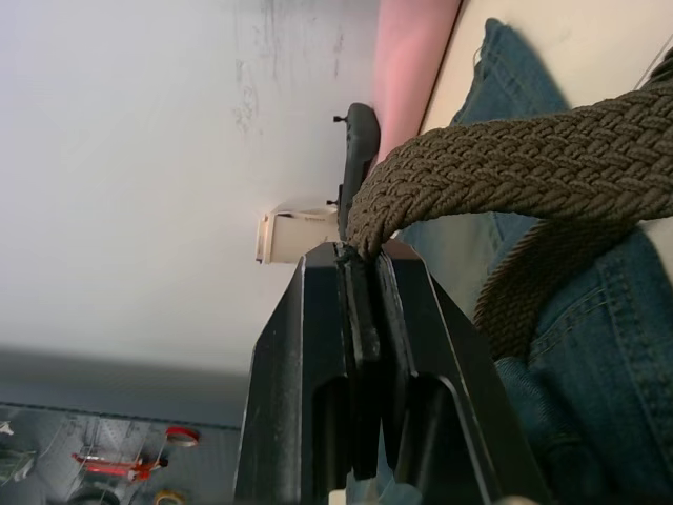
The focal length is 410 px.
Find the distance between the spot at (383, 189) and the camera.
around 8.2cm
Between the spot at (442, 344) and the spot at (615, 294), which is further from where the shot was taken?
the spot at (615, 294)
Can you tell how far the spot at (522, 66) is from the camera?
around 24.4cm
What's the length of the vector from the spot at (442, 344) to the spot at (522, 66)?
around 23.9cm
